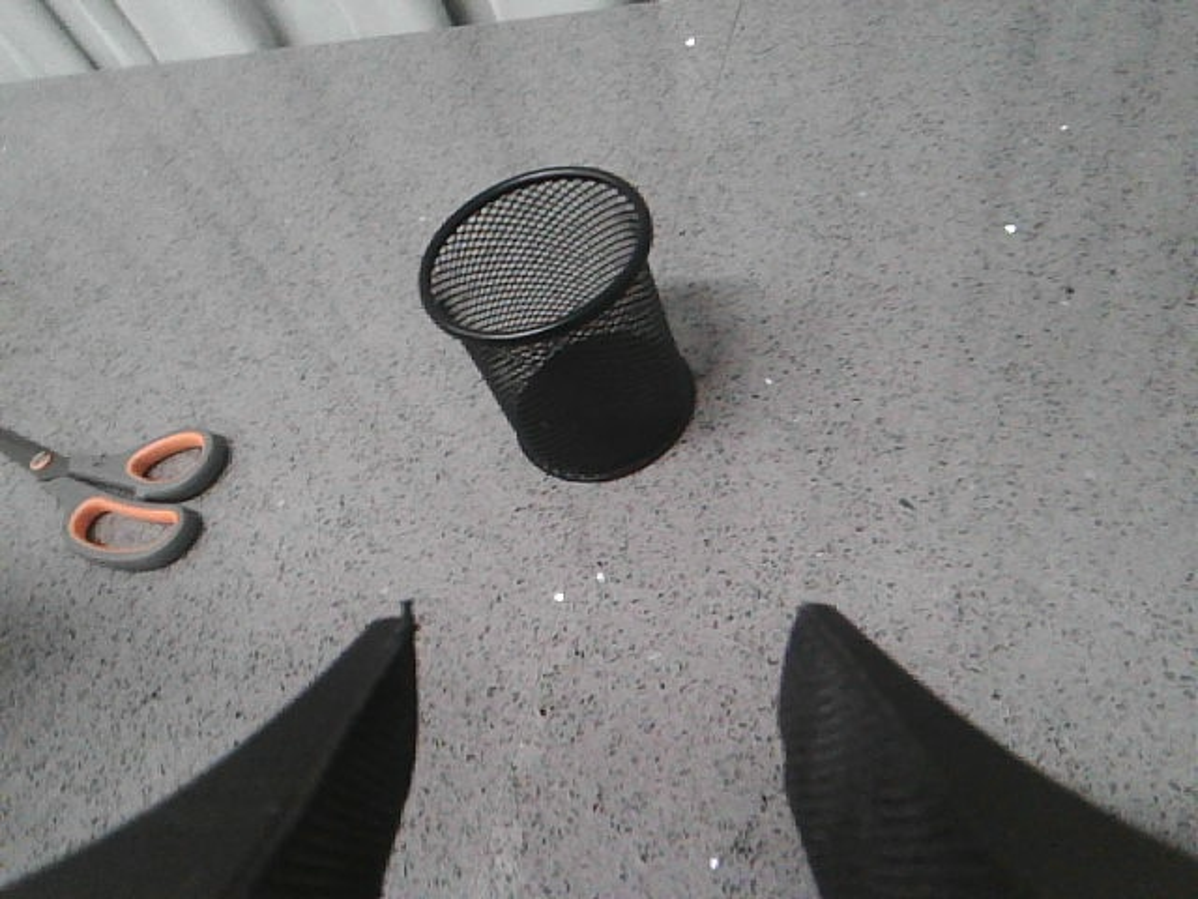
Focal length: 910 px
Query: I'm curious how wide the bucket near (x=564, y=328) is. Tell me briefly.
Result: About 74 mm.
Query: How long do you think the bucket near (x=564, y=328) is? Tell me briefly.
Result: Roughly 125 mm.
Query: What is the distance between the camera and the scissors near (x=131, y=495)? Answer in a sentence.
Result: I'd estimate 455 mm.
